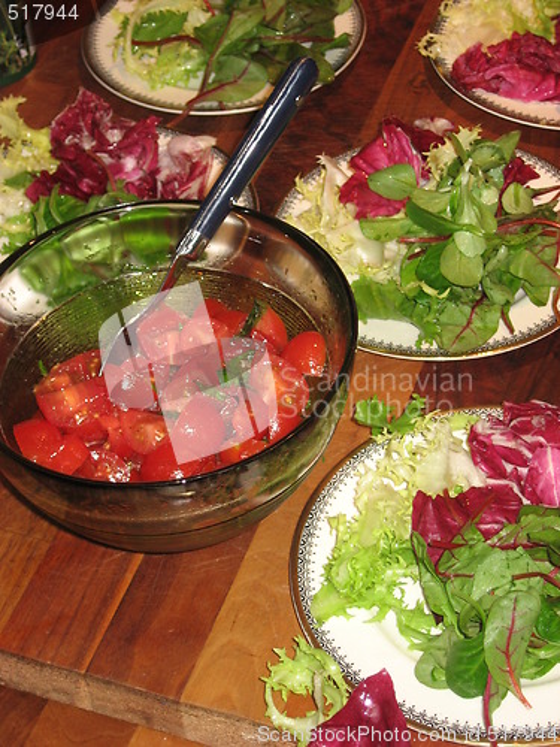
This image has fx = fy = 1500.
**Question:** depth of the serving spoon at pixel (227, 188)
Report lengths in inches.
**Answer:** 28.3 inches

